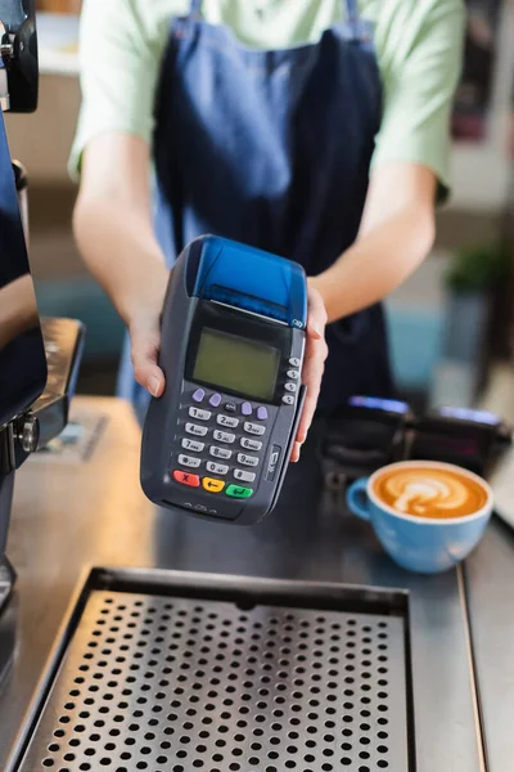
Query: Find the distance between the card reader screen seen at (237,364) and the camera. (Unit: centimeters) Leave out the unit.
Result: 99.0
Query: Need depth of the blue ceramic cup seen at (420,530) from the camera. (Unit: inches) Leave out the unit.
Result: 44.5
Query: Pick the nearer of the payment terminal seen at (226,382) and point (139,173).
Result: payment terminal seen at (226,382)
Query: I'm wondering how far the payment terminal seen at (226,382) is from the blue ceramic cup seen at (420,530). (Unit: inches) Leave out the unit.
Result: 9.1
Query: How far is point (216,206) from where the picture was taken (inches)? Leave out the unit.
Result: 60.0
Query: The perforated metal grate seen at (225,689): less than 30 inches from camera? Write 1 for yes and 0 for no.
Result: 0
